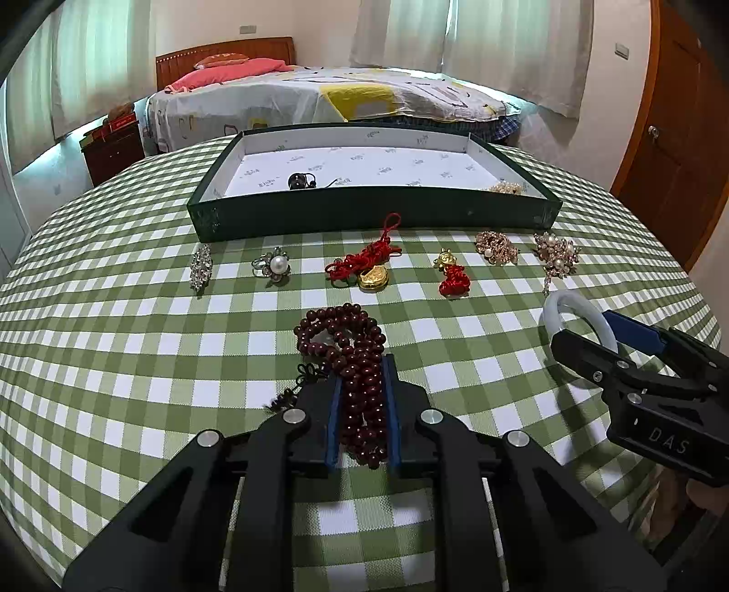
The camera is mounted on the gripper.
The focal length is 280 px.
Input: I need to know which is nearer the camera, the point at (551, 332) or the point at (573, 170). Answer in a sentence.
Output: For the point at (551, 332) versus the point at (573, 170), closer to the camera is the point at (551, 332).
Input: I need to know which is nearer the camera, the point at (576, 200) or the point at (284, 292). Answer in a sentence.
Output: For the point at (576, 200) versus the point at (284, 292), closer to the camera is the point at (284, 292).
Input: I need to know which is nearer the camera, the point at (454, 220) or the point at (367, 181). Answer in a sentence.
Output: For the point at (454, 220) versus the point at (367, 181), closer to the camera is the point at (454, 220).
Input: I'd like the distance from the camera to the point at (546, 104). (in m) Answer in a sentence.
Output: In this image, the depth of the point at (546, 104) is roughly 1.060 meters.
